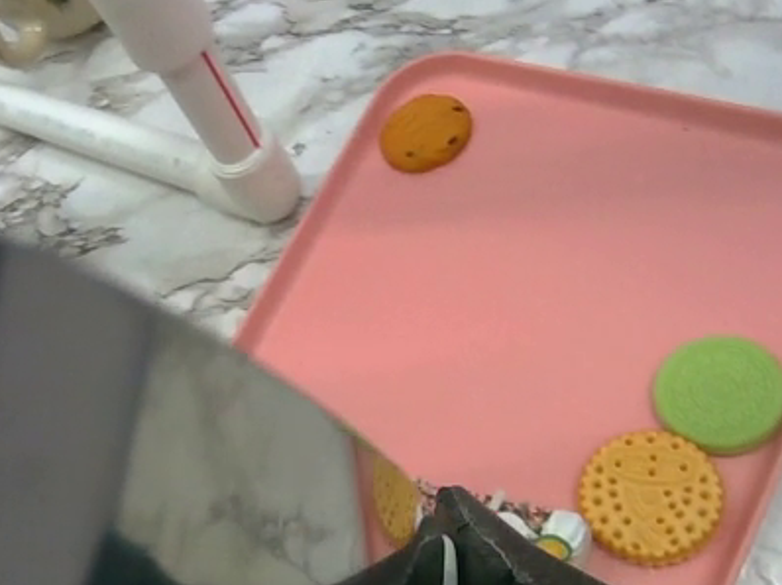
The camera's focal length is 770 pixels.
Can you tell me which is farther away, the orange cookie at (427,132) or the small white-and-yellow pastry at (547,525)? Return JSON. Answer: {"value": "orange cookie"}
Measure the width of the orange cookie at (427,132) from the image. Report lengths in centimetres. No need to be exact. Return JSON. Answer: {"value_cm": 4}
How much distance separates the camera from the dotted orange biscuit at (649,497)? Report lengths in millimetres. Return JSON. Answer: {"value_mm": 271}
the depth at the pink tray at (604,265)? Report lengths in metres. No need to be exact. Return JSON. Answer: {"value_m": 0.32}
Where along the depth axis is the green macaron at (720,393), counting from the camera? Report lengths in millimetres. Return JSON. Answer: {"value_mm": 278}
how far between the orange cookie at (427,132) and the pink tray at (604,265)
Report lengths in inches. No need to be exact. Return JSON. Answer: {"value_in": 4}
